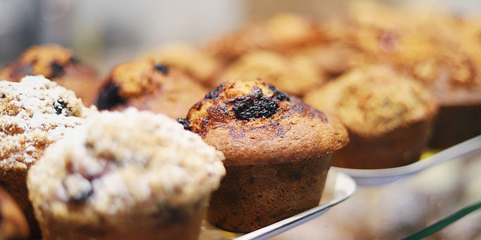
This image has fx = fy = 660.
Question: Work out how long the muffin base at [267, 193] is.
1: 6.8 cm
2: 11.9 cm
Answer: 1

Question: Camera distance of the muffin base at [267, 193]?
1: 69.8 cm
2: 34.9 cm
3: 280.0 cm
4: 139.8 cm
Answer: 2

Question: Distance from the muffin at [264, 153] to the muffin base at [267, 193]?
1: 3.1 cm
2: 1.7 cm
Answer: 1

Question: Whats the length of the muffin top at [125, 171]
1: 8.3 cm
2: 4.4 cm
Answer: 1

